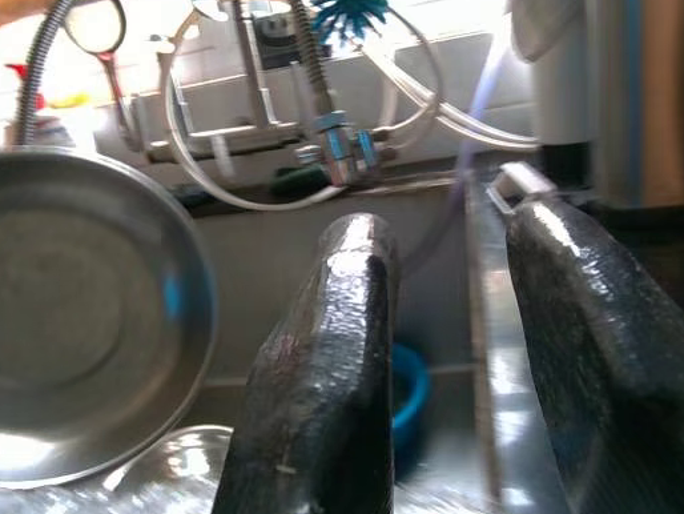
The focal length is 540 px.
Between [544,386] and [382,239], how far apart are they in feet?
0.117

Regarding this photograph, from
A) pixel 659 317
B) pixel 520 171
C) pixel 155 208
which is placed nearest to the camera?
pixel 659 317

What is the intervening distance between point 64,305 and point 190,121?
1.133 ft

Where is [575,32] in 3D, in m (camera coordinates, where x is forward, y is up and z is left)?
(0.351, 0.155, -0.162)

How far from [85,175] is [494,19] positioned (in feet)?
1.271

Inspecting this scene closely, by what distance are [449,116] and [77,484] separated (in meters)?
0.372

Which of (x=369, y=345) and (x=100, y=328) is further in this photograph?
(x=100, y=328)

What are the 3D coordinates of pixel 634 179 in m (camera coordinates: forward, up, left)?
(0.301, 0.046, -0.172)

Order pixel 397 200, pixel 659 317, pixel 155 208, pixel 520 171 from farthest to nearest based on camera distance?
pixel 397 200 → pixel 520 171 → pixel 155 208 → pixel 659 317

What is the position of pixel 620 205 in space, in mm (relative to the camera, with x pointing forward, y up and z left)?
(311, 31, -169)

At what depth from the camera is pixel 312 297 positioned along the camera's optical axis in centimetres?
6.9

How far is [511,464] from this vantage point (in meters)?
0.150

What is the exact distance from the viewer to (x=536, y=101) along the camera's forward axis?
403mm

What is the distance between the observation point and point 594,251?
0.229ft

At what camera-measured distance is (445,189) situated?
50.8 cm

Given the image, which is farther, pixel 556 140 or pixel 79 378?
pixel 556 140

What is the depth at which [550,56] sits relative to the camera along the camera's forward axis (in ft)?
1.219

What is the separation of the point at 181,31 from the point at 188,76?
2.69 inches

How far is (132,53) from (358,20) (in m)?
0.362

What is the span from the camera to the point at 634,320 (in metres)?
0.059

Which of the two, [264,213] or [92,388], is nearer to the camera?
[92,388]

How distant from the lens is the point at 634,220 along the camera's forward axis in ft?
1.003

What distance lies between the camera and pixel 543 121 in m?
0.407
